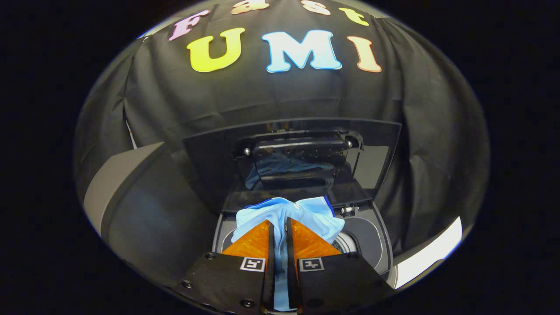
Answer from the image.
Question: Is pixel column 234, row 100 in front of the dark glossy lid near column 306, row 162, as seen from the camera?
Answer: No.

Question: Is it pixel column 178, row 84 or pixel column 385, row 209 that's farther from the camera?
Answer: pixel column 385, row 209

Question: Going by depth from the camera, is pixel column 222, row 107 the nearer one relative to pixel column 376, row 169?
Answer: No.

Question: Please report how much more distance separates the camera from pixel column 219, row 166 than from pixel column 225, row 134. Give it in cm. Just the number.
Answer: 3

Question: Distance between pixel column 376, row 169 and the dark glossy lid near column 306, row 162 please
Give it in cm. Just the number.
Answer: 13

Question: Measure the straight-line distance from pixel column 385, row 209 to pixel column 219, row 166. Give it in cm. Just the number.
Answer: 101

